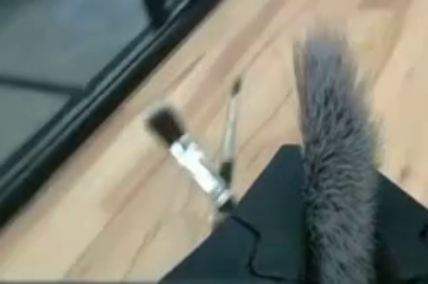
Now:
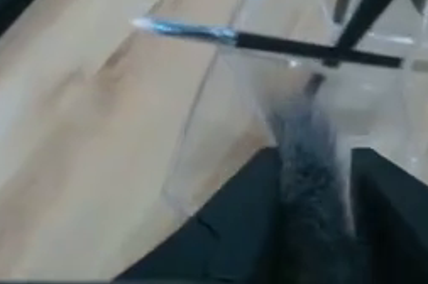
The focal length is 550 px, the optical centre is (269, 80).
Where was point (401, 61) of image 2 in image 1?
out of view
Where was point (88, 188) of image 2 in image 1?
out of view
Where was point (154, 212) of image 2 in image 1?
out of view
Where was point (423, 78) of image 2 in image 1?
out of view
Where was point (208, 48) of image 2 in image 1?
out of view
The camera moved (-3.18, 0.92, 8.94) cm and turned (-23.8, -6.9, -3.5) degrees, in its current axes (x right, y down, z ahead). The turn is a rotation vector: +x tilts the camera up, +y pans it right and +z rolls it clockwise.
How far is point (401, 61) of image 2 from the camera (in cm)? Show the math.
Match in image 1: out of view, so can't triangulate
Depth ≈ 27.1 cm
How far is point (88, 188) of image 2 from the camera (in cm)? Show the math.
Match in image 1: out of view, so can't triangulate
Depth ≈ 29.0 cm
